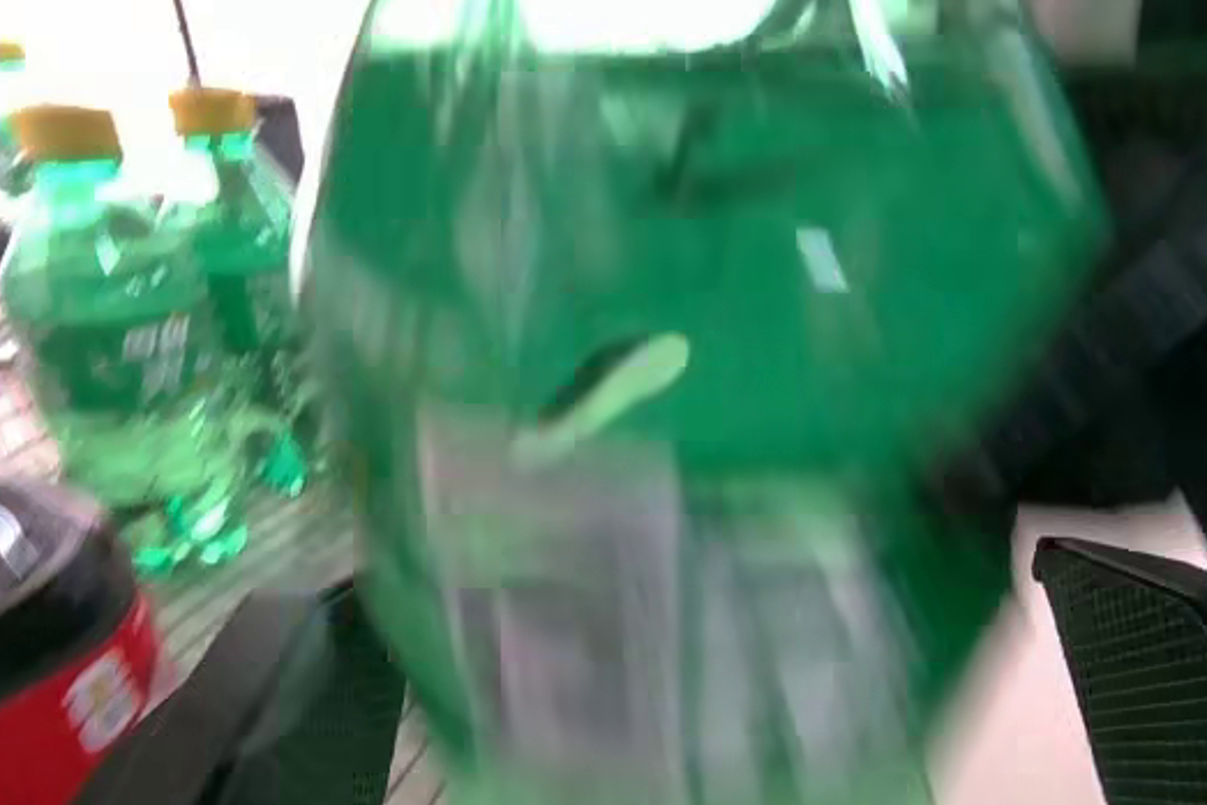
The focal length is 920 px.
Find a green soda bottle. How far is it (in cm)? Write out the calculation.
Pixel: (229, 201)
Edge pixels: (187, 88), (310, 445)
Span in pixels = sqrt((310 - 187)**2 + (445 - 88)**2) = 378 px
True span ~ 14.2 cm
Depth = focal length * true span / span in pixels = 920 * 14.2 / 378 = 34.6 cm
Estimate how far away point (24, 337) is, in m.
0.290
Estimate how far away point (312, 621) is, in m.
0.074
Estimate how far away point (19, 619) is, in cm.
15.0
